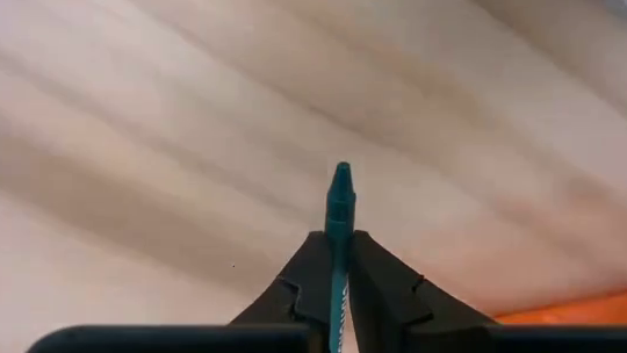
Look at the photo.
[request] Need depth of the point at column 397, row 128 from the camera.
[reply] The point at column 397, row 128 sits about 13 cm away.
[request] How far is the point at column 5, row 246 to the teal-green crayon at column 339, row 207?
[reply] It comes to 14 cm.
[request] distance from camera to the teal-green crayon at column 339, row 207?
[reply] I'd say 10 cm.
